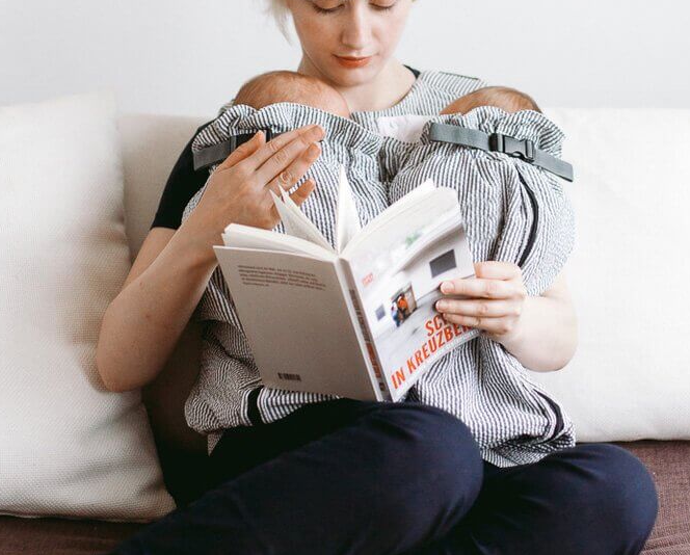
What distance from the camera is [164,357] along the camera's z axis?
1.46 metres

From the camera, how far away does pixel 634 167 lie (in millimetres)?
1716

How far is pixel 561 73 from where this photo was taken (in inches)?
83.3

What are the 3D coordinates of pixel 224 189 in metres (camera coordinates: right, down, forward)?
(-0.14, -0.10, 1.32)

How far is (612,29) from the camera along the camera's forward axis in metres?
2.11

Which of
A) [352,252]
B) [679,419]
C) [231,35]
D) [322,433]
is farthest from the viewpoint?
[231,35]

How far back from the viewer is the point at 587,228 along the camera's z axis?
1690 millimetres

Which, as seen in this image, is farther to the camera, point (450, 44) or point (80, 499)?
point (450, 44)

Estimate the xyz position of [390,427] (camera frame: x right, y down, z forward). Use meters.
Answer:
(0.05, 0.16, 1.17)

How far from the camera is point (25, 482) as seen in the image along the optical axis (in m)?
1.41

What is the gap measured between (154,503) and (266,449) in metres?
0.22

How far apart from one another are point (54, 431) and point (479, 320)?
57 centimetres

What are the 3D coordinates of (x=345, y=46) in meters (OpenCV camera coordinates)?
(0.00, -0.32, 1.55)

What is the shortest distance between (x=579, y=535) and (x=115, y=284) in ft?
2.40

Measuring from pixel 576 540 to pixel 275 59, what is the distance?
1145 mm

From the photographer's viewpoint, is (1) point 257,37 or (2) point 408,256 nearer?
(2) point 408,256

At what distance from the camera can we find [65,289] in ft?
4.95

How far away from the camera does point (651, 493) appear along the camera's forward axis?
4.03ft

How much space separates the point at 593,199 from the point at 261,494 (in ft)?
2.70

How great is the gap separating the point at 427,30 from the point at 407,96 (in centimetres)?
44

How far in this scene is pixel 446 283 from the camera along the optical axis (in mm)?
1255

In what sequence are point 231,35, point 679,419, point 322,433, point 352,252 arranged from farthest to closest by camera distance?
point 231,35 → point 679,419 → point 322,433 → point 352,252

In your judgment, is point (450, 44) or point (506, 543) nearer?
point (506, 543)
